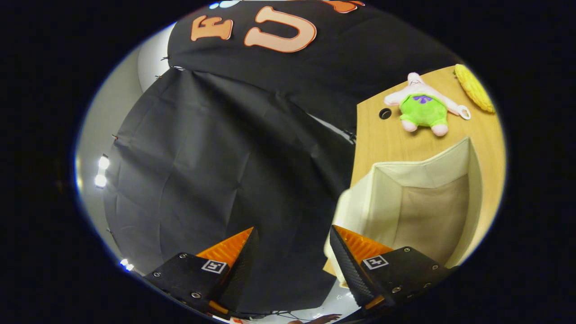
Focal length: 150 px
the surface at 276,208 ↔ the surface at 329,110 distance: 29.2 inches.
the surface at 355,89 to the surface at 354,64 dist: 7.8 inches.
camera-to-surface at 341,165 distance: 35.9 inches.
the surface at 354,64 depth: 18.3 inches.
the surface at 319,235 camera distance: 31.9 inches.
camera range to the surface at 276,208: 28.7 inches.
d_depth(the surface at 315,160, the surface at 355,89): 8.8 inches.
